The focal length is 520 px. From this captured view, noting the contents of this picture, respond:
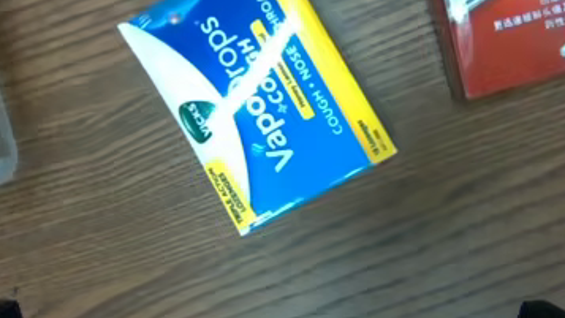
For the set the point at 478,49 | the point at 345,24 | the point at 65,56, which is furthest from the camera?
the point at 65,56

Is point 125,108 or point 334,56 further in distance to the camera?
point 125,108

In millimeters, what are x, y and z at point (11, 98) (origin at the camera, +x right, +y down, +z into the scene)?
(-148, -33, 274)

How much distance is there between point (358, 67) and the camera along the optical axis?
0.25 meters

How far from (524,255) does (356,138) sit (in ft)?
0.34

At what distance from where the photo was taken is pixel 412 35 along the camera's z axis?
242 millimetres

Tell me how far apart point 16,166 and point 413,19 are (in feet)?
0.73

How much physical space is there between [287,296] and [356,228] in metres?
0.05

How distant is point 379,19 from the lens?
0.797 feet

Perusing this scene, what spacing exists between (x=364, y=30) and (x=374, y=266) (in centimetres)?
11.7

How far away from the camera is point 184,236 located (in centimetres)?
27.3

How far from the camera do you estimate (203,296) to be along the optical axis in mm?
278

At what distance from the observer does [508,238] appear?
0.826ft

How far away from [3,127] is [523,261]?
0.27 meters

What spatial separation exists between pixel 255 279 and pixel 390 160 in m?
0.09

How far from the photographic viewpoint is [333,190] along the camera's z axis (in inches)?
10.20

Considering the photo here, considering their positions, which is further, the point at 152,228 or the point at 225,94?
the point at 152,228

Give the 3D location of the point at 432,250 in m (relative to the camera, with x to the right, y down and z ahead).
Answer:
(0.074, 0.045, 0.258)

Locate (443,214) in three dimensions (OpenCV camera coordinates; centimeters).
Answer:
(7.8, 2.7, 25.4)

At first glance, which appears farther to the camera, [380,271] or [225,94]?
[380,271]

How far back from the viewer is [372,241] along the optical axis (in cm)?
26.1

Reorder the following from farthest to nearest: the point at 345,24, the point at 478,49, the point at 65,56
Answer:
the point at 65,56, the point at 345,24, the point at 478,49

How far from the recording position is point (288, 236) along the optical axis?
10.47 inches
